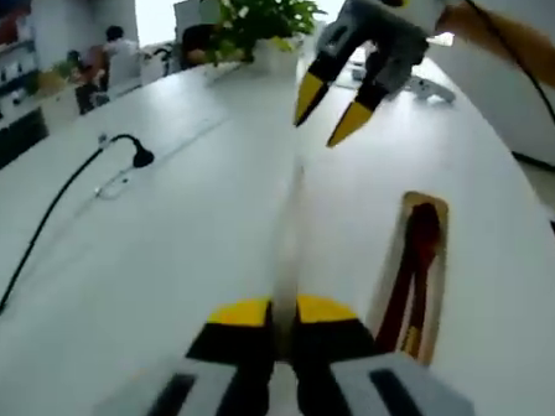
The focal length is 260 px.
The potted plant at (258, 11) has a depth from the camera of sixty-seven centimetres.
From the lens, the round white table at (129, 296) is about nineteen centimetres away.
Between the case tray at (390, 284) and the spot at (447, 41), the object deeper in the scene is the spot at (447, 41).
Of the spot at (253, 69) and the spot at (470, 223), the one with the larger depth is the spot at (253, 69).
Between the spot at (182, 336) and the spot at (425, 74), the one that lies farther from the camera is the spot at (425, 74).
